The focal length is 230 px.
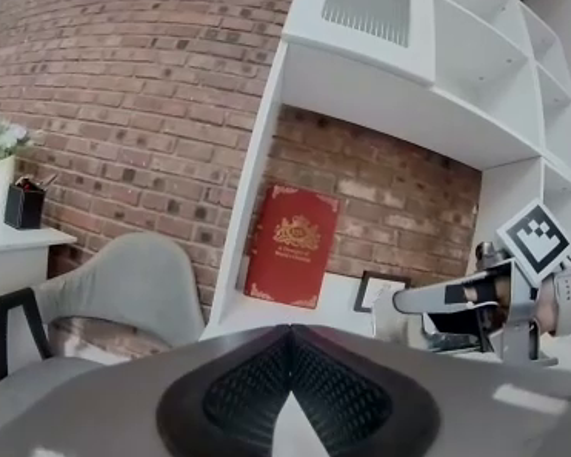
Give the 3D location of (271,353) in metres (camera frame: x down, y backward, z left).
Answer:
(0.052, -0.092, 0.006)

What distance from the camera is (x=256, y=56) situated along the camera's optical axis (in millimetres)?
636

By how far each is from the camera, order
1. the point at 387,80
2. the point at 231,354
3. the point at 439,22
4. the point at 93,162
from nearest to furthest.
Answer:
1. the point at 231,354
2. the point at 387,80
3. the point at 439,22
4. the point at 93,162

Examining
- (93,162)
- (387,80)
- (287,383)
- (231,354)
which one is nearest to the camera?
(231,354)

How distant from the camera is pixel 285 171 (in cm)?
66.6

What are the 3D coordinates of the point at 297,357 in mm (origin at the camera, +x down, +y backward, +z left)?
(60, -100, -5)

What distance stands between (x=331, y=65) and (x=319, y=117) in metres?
0.28

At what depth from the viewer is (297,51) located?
0.36 m

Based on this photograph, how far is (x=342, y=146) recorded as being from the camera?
2.205 feet

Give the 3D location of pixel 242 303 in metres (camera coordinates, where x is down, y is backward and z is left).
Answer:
(0.163, -0.488, 0.093)

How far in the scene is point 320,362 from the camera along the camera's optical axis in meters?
0.09

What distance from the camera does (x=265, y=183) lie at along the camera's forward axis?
66.3 centimetres

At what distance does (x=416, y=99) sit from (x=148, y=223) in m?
0.78

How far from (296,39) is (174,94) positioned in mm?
482

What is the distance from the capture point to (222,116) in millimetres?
645

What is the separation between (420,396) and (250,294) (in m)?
0.51

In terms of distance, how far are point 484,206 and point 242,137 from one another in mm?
797

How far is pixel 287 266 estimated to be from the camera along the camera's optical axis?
54.1 cm

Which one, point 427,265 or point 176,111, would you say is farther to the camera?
point 427,265

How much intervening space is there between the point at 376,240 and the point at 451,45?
0.67 m

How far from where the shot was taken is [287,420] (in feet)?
0.66

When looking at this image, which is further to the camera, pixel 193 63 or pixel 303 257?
pixel 193 63
